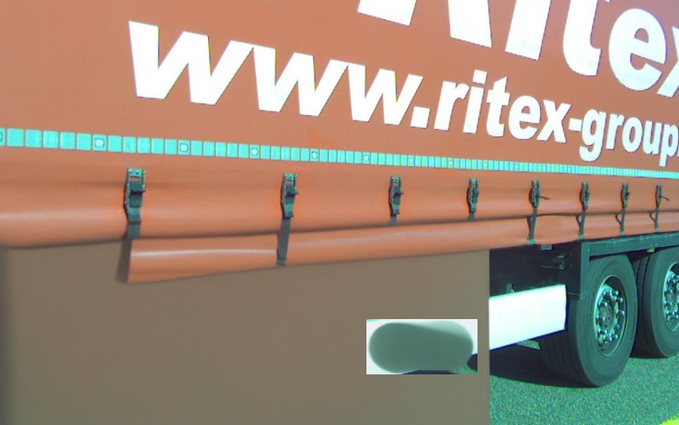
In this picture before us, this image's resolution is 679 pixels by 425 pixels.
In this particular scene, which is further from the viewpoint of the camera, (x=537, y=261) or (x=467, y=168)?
(x=537, y=261)

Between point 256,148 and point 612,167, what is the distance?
2911mm

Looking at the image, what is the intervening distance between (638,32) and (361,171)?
280cm

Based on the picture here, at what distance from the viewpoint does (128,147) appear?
2.20m

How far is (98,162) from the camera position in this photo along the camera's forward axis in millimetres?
2549

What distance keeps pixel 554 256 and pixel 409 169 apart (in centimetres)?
172

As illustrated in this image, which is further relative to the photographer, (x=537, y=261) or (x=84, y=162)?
(x=537, y=261)

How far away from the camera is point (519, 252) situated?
5.07 meters

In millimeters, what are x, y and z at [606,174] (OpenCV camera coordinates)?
(2012, -288, 5135)

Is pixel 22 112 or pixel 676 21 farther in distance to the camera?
pixel 676 21

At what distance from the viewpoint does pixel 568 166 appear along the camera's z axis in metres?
4.42

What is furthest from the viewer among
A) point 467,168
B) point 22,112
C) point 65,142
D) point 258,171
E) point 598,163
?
point 598,163

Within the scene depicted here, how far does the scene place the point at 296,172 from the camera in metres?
3.25

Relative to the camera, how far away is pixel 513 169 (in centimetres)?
417

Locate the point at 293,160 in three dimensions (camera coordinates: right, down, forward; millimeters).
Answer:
(-207, -222, 2924)

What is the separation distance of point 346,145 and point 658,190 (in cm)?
363

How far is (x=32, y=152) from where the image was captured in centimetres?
219

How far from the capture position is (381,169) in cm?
356

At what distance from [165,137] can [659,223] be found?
175 inches

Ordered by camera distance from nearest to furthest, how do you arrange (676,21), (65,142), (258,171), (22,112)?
(65,142)
(22,112)
(258,171)
(676,21)

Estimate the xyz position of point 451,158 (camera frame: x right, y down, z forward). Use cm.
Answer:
(56, -26, 335)

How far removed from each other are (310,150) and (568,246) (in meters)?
2.36

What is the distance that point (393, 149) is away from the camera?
3.10 m
